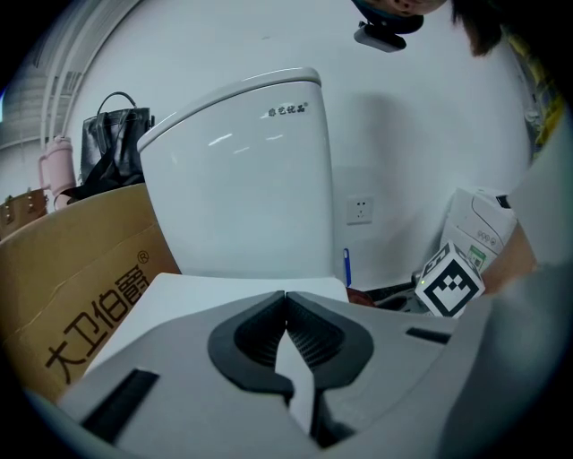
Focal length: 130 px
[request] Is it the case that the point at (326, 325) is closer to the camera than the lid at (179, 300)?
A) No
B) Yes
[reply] B
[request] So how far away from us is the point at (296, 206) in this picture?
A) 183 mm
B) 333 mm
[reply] A
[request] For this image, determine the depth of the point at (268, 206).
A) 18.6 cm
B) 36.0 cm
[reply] A
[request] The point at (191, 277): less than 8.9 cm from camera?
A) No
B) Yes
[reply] A
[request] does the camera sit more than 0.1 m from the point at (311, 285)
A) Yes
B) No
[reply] A
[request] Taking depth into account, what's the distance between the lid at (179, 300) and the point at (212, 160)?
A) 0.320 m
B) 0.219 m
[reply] B
